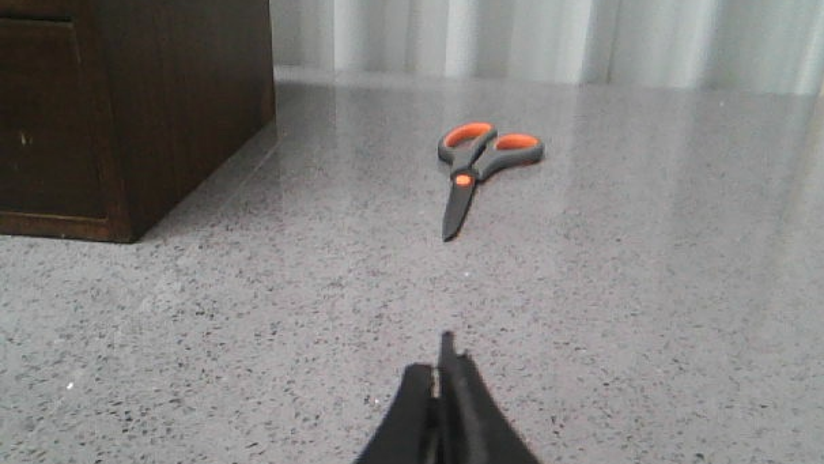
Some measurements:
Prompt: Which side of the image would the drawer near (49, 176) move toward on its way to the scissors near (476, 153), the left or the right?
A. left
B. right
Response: B.

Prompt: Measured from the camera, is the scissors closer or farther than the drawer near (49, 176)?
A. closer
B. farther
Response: B.

